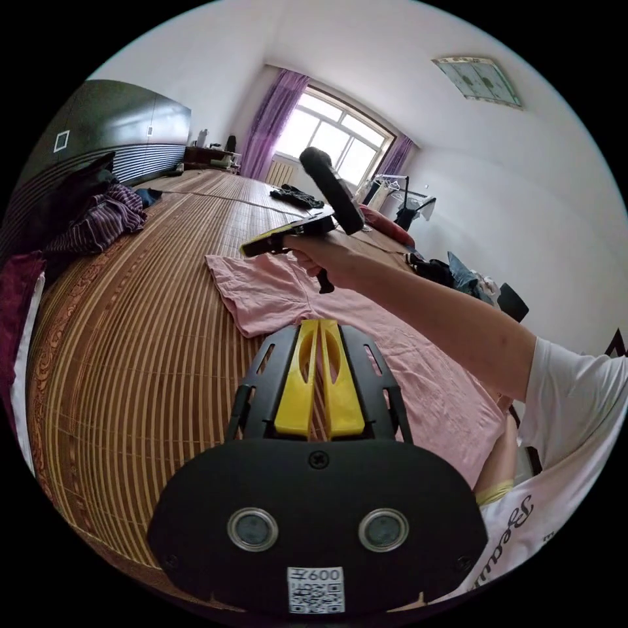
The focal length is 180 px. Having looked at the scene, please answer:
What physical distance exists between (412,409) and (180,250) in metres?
0.826

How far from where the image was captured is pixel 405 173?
5005 mm

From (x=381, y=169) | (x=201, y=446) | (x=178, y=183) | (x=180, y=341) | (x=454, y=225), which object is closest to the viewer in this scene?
(x=201, y=446)

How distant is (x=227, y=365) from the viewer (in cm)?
31.9

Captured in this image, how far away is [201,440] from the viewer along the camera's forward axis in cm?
21.1

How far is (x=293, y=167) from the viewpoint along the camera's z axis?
4472 millimetres

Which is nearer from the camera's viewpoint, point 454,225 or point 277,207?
point 277,207

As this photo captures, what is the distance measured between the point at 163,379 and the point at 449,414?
76.5 cm

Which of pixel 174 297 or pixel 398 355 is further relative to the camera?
pixel 398 355

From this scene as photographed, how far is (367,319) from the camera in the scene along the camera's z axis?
61.6 centimetres

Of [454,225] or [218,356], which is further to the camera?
[454,225]

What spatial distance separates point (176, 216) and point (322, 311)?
0.778 metres

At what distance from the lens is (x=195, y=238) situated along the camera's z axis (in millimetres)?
543

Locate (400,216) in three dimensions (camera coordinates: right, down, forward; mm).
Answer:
(1987, -2509, 3746)

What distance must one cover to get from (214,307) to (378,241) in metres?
1.739

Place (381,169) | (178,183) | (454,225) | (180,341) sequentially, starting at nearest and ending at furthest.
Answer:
(180,341) → (178,183) → (454,225) → (381,169)

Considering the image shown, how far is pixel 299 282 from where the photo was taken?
58.5cm

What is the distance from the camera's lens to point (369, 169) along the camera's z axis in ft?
16.415

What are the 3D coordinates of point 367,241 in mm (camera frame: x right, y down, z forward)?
(434, -700, 1495)

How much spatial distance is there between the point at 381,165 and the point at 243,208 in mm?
6691

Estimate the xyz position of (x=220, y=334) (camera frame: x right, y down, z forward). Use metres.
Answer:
(-0.204, 0.028, 0.354)

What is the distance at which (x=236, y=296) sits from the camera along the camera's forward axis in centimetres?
42.7

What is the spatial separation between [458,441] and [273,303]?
70.5 cm
